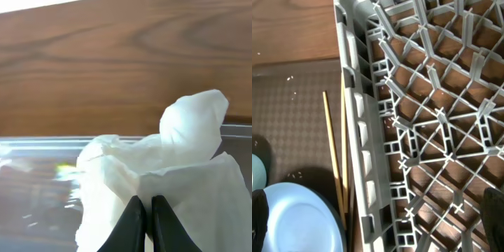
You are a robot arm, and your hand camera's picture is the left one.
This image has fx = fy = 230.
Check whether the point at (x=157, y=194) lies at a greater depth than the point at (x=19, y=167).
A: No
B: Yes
A

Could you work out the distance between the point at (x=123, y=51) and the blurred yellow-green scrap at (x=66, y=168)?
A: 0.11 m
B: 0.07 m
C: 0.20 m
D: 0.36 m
C

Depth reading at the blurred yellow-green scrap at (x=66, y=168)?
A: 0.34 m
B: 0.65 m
A

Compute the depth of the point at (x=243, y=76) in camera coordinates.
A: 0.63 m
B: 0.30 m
B

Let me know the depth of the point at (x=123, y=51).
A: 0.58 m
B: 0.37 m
B

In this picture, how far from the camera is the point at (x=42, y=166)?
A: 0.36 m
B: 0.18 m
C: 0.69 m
A

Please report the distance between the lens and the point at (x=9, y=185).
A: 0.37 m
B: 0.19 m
A

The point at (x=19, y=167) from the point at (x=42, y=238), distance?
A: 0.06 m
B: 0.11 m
B

